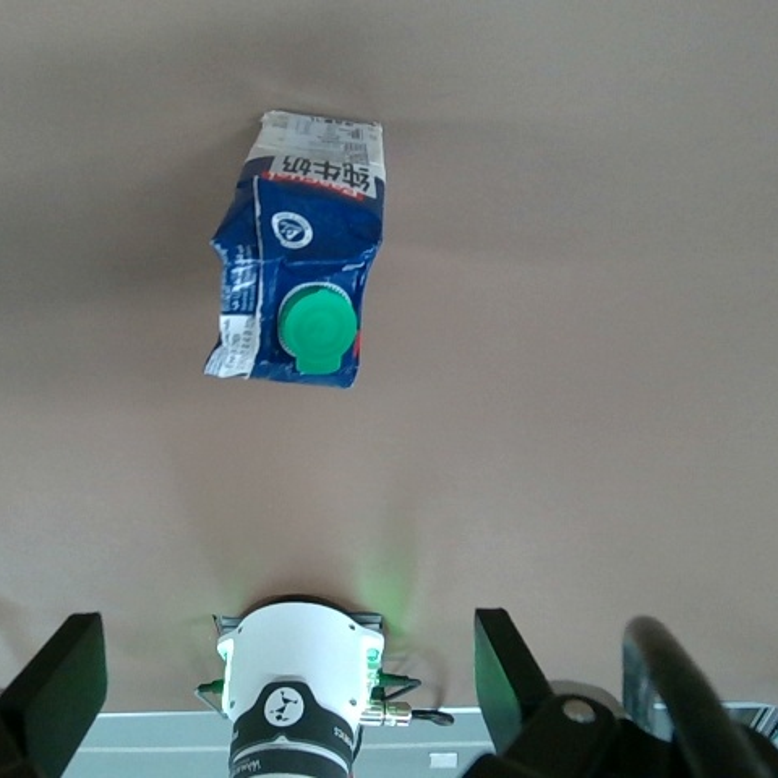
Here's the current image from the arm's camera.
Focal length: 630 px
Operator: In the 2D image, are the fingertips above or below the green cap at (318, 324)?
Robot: Below
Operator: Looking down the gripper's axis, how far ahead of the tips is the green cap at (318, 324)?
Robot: Roughly 4.0 inches
